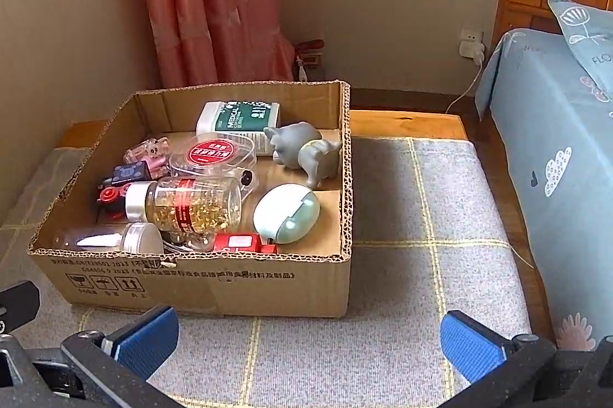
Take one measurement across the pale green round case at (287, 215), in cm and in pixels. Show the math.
Physical size ≈ 4.9 cm
Edges: (265, 193), (306, 234)
Size in pixels = √((306 − 265)² + (234 − 193)²) = 58 px
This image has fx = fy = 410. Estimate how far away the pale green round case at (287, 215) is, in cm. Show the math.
Depth = focal length × physical size ÷ size in pixels = 410 × 4.9 ÷ 58 = 34.6 cm
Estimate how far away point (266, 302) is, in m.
0.291
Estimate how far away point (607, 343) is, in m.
0.076
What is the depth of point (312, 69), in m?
1.294
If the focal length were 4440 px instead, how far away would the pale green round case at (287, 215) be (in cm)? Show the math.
Depth = focal length × physical size ÷ size in pixels = 4440 × 4.9 ÷ 58 = 375.1 cm
